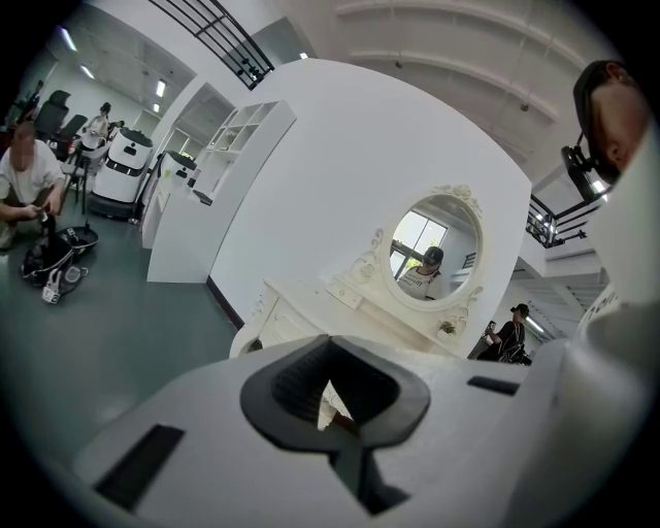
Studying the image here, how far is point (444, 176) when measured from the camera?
68.4cm

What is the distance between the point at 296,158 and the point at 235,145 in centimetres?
65.7

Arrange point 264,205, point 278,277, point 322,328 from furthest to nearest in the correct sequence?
point 264,205
point 278,277
point 322,328

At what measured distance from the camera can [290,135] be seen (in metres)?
1.167

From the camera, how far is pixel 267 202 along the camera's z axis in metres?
1.135

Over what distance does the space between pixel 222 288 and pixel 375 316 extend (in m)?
1.313

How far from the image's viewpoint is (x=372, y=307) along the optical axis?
74.0 centimetres

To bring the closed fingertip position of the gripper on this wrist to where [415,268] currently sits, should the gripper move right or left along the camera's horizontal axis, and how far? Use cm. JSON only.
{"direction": "right", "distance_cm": 43.0}

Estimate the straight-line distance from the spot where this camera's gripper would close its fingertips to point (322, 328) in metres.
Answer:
0.335

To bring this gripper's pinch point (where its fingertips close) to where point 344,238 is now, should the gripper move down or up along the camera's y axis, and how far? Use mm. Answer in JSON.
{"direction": "up", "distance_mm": 178}

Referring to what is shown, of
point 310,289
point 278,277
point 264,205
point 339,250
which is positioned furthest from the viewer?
point 264,205

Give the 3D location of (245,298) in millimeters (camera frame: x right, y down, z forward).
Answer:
(-655, 297, 1121)

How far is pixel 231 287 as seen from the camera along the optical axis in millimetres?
1199

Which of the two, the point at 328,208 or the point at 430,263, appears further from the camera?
the point at 328,208

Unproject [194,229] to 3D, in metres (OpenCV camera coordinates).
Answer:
(-1.102, -0.258, 1.024)

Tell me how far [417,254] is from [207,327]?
1.470 meters

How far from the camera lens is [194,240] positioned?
1068 mm

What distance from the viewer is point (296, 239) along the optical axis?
38.81 inches

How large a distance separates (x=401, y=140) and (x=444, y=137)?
11.53 inches

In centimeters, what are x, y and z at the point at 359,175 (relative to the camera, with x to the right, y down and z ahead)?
(18.4, -52.0, 86.9)

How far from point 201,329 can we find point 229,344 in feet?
0.765

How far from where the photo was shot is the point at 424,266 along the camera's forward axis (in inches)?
28.23

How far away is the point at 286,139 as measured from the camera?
3.864 feet

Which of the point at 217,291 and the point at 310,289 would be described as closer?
the point at 310,289

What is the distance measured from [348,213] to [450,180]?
61.6 centimetres

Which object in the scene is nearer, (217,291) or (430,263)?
(430,263)

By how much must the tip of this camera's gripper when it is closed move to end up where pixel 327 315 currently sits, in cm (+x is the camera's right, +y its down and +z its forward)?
(-1.4, 12.7, 39.0)
